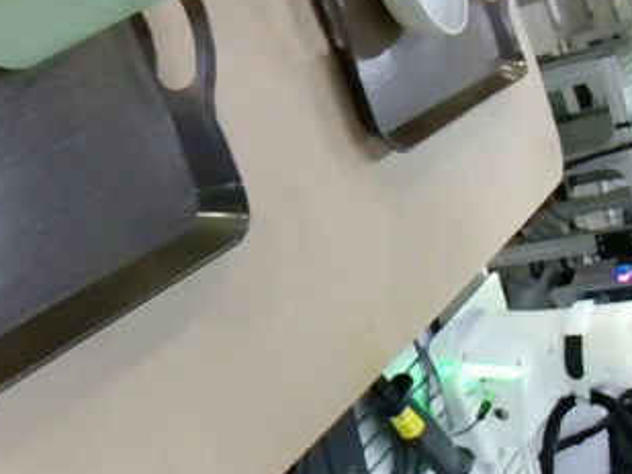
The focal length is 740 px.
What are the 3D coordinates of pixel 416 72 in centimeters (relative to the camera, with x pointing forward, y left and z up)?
(71.6, -10.0, 16.2)

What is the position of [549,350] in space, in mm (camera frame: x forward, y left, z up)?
(875, -288, -134)

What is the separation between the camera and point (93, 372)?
410 millimetres

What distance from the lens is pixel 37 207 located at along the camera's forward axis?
0.391 meters

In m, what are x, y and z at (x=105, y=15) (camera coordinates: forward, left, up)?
(0.314, 0.092, 0.101)

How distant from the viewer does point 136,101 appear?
1.540ft

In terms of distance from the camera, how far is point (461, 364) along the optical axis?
93.0cm

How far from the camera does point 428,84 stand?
0.734m

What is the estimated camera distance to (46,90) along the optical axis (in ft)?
1.329

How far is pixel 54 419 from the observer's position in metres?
0.383

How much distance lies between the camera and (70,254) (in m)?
0.401

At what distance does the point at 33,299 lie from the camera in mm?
372

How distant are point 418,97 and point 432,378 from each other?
355 millimetres

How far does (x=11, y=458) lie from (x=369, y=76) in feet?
1.452
